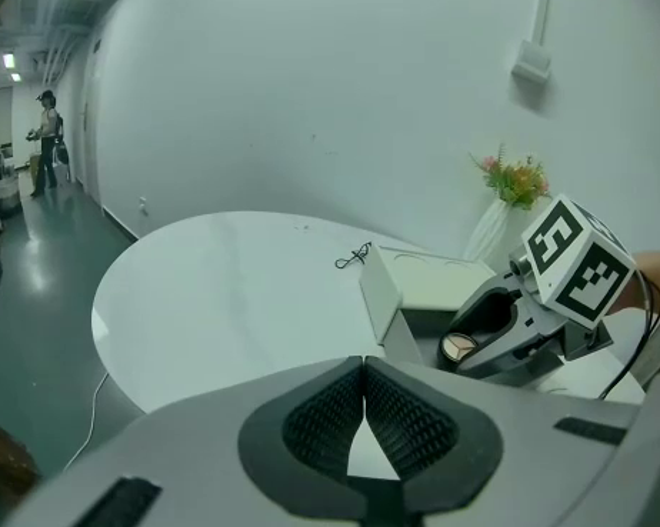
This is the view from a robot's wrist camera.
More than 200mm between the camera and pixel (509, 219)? yes
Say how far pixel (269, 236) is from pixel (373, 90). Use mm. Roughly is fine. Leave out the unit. 469
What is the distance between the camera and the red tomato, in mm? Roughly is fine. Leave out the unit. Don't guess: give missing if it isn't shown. missing
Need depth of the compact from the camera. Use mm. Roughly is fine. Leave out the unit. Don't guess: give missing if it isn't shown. 225
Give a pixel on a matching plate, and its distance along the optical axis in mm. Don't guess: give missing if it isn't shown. missing
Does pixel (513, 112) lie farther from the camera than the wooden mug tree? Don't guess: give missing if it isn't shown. missing
